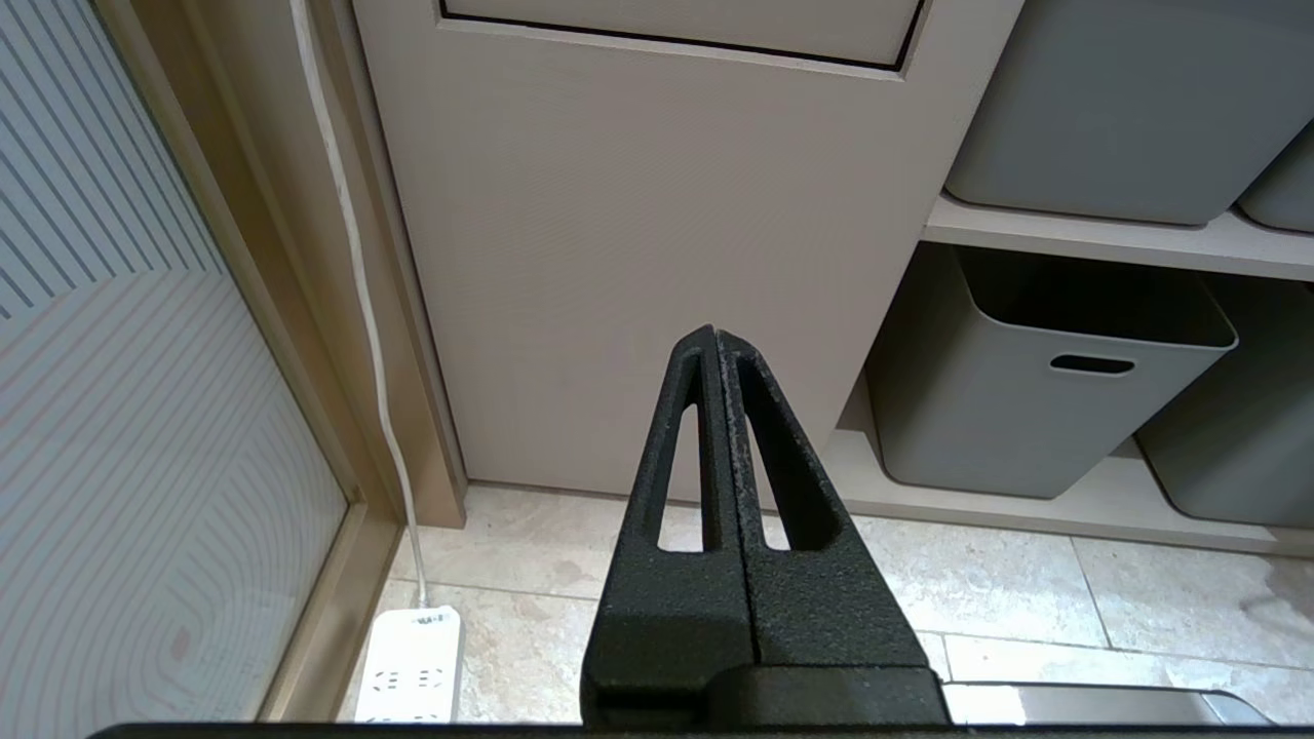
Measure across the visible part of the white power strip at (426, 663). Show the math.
Actual size ≈ 9.8 cm
Opposite edges: (365, 663), (460, 664)
Apparent size = √((460 − 365)² + (664 − 663)²) = 95 px
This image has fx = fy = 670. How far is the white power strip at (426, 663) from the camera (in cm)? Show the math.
Distance from the camera = focal length × actual size ÷ apparent size = 670 × 9.8 ÷ 95 = 69.1 cm
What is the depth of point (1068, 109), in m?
0.468
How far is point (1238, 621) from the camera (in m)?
0.799
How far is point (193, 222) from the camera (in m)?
0.439
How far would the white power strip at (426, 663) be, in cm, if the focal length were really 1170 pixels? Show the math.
Distance from the camera = focal length × actual size ÷ apparent size = 1170 × 9.8 ÷ 95 = 120.7 cm
